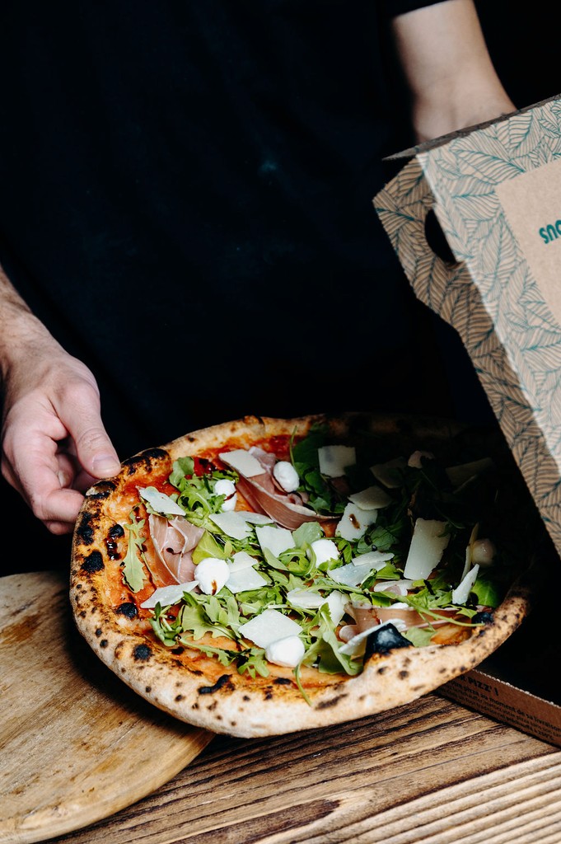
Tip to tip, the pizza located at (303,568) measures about 31cm.
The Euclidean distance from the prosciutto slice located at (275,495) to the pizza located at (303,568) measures 8cm.
